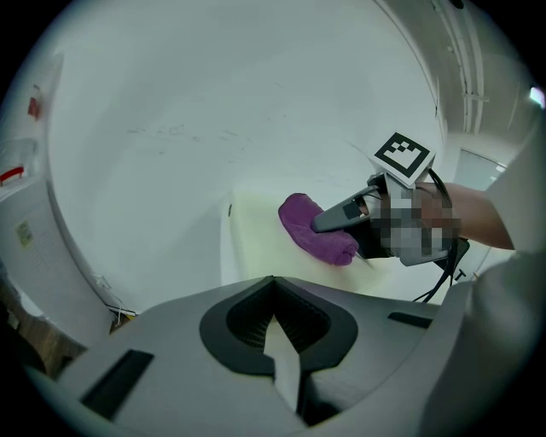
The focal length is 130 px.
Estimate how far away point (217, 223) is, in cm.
37.1
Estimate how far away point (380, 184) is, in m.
0.131
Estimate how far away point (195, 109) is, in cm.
22.3
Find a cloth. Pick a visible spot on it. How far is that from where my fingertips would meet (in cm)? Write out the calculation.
Where the fingertips would meet: at (283, 276), depth ≈ 11.0 cm
Cloth: at (336, 247), depth ≈ 16.5 cm
Forward = object depth − fingertip depth = 16.5 − 11.0 = 5.5 cm
Right of the fingertips ≈ 7.7 cm
Down from the fingertips ≈ -1.1 cm
Distance = √(forward² + right² + down²) = √(5.5² + 7.7² + (-1.1)²) = 9.5 cm
